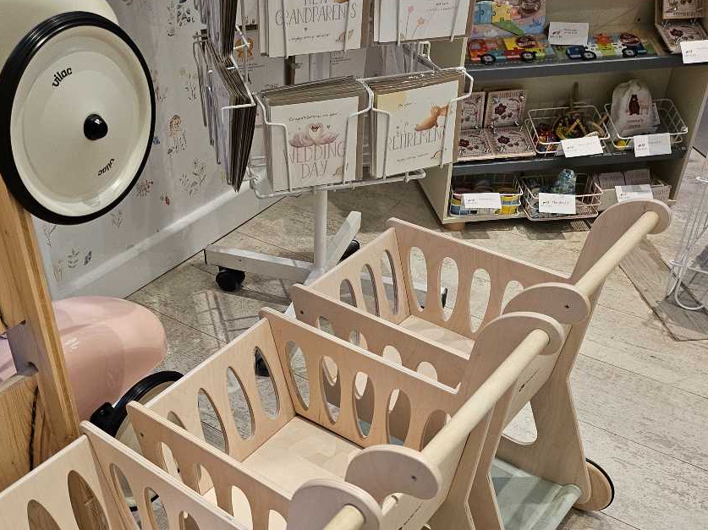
Question: Give me the depth of the wire basket at x=664, y=126. A rough figure will do.
Answer: 2.4m.

